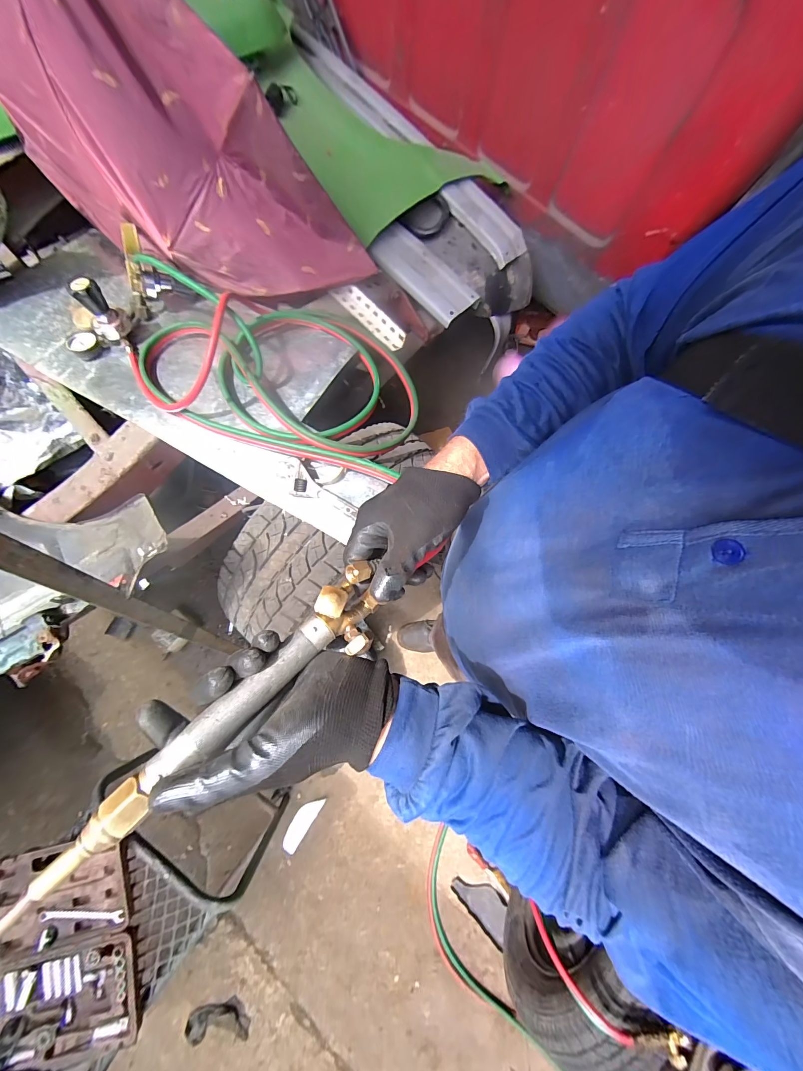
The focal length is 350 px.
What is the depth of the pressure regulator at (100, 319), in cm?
74.8
